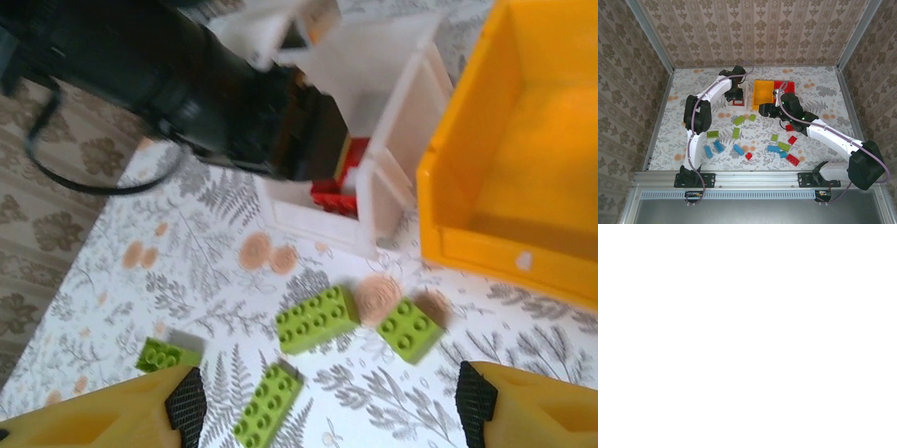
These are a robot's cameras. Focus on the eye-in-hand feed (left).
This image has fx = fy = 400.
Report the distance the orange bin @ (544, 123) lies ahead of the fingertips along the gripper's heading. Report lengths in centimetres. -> roughly 22.3 centimetres
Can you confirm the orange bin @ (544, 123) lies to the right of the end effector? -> yes
